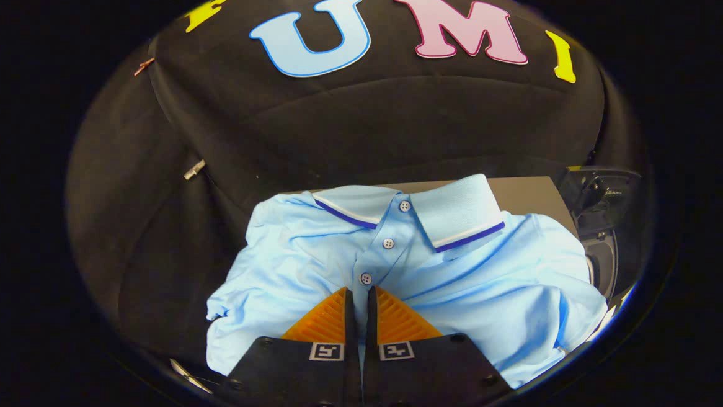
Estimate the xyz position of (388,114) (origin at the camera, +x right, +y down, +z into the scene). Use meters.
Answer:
(0.082, -0.312, 0.563)

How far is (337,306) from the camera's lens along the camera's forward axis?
11.2 centimetres

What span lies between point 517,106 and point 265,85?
0.813 metres

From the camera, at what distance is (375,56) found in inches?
16.08

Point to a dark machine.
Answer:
[606, 223]

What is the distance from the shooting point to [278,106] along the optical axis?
535 millimetres

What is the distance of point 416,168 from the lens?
2.402 feet

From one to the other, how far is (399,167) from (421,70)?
41.2cm

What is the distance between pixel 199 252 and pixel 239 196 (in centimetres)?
32.1

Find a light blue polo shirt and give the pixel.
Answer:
(469, 273)

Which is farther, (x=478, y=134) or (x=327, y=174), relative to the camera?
(x=327, y=174)

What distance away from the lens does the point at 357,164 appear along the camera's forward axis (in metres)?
0.734

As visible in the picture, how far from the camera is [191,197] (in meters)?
0.565

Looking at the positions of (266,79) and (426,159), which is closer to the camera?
(266,79)

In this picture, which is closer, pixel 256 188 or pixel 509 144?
pixel 509 144

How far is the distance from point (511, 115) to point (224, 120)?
0.996 m

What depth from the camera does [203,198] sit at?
61.4 centimetres

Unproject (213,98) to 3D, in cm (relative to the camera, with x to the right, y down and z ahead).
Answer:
(-51.3, -42.0, 46.7)

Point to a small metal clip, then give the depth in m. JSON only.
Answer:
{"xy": [194, 170], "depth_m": 0.556}

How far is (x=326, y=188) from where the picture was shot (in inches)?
33.13
